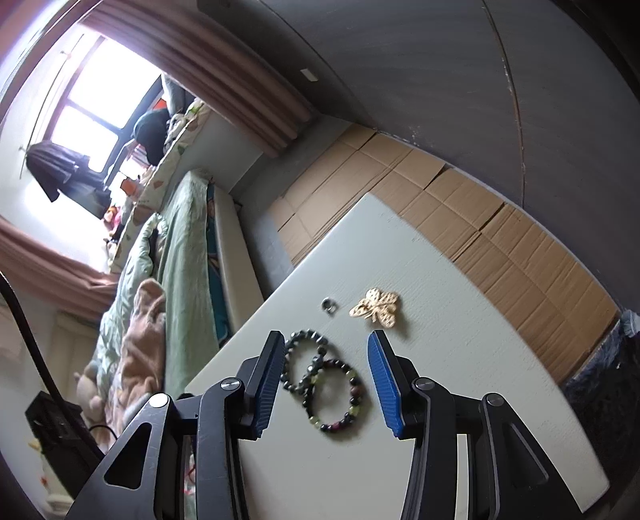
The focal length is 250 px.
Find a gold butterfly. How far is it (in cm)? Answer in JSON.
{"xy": [379, 306], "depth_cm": 19.1}
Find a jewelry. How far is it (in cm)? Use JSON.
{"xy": [305, 387], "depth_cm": 20.6}
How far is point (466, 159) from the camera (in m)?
0.582
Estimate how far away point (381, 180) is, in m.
0.861
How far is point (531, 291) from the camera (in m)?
0.426
